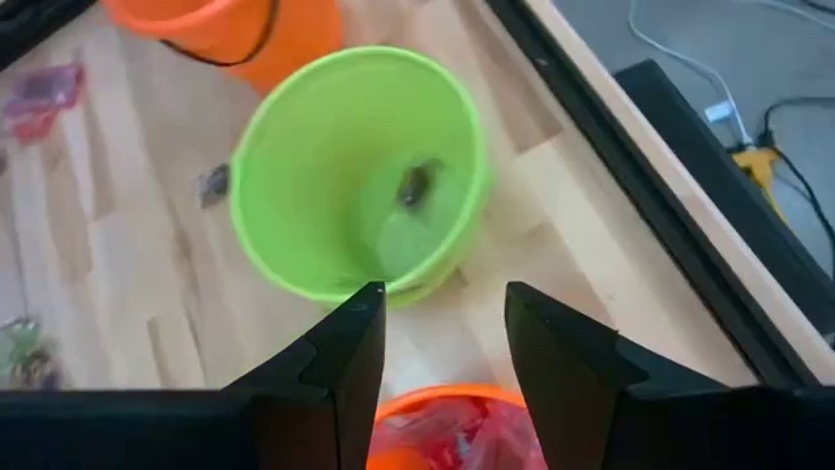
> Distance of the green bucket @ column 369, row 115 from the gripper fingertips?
213 mm.
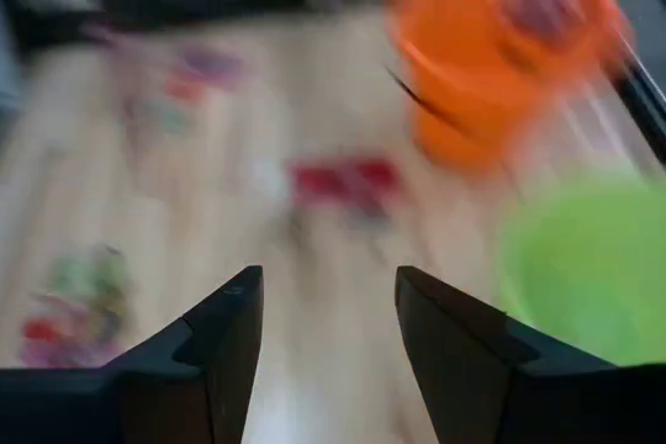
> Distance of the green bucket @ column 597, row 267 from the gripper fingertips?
299 mm.
